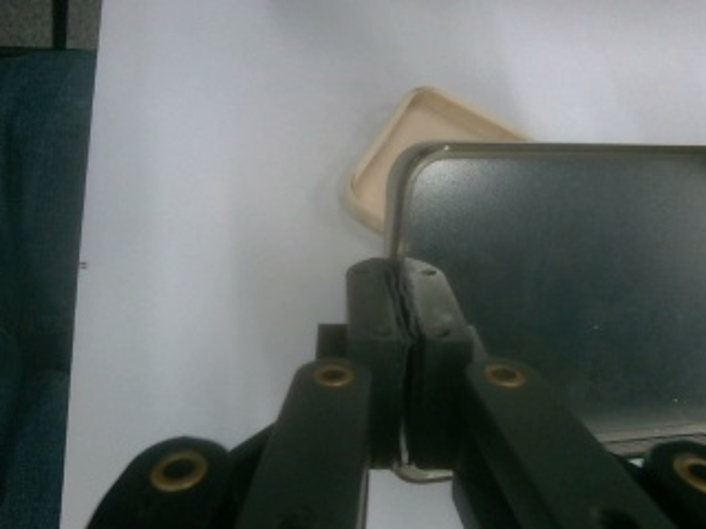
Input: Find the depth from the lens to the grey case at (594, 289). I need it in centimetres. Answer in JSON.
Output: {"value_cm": 15.3}
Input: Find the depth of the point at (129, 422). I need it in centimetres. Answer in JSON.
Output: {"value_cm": 17.2}
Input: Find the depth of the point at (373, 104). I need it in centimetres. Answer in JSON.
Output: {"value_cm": 23.7}
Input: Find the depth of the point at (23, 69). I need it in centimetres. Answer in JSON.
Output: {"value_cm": 27.5}
